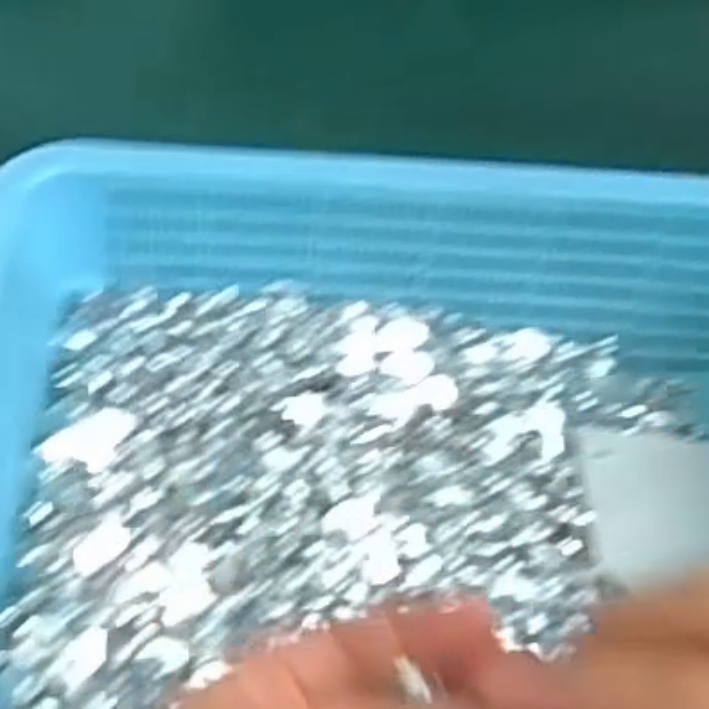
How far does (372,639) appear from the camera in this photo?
25.0 cm

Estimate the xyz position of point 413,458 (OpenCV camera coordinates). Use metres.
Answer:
(0.023, 0.042, 0.435)

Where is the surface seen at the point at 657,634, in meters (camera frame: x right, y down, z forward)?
(0.057, 0.053, 0.206)

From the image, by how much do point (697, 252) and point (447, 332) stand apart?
11.4 centimetres

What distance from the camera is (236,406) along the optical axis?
1.421 ft

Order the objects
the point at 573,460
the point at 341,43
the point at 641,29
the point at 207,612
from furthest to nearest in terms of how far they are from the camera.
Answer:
the point at 641,29 > the point at 341,43 > the point at 573,460 > the point at 207,612

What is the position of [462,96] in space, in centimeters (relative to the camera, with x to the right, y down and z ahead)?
(9.0, -22.1, 90.9)

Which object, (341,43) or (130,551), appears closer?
(130,551)

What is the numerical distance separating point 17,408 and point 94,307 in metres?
0.074

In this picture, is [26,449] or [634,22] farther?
[634,22]

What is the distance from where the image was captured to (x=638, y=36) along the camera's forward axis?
95.2cm

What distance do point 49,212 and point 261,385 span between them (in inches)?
4.48

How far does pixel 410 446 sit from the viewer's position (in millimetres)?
436

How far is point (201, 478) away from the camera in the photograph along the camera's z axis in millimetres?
415

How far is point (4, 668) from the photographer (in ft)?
1.159

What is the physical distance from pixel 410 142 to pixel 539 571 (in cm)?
56.5

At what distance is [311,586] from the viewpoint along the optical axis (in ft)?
1.269

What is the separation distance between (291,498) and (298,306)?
0.333ft

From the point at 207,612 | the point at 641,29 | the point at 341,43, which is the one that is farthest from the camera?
the point at 641,29

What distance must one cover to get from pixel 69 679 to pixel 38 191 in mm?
194

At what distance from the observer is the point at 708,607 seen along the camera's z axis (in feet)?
0.677

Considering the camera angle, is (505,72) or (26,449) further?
(505,72)

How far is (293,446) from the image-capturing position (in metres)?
0.418
